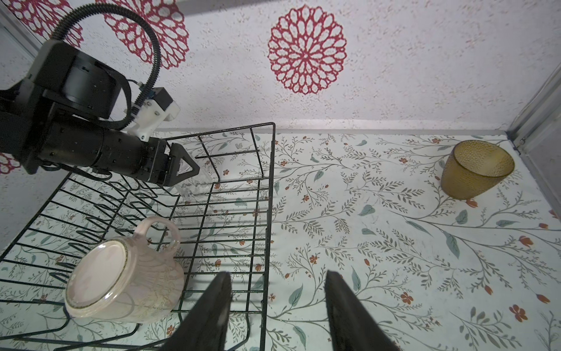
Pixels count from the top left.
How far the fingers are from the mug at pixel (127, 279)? roughly 9.1 inches
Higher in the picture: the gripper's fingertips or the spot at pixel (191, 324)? the gripper's fingertips
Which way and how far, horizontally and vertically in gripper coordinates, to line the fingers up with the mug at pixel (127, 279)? 6.9 inches to the left, 4.8 inches down
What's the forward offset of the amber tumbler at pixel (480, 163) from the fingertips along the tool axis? roughly 9.4 inches
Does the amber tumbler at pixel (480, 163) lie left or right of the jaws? right
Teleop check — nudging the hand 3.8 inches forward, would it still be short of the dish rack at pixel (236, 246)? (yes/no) yes
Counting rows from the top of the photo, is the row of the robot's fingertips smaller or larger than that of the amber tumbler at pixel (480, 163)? larger
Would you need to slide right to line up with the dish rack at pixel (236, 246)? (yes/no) no
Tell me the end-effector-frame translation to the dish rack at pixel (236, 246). 3.0 inches to the left, 7.9 inches down, 8.3 inches forward
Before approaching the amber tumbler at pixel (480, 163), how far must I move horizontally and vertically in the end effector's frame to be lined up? 13.7 inches to the right, 2.1 inches down
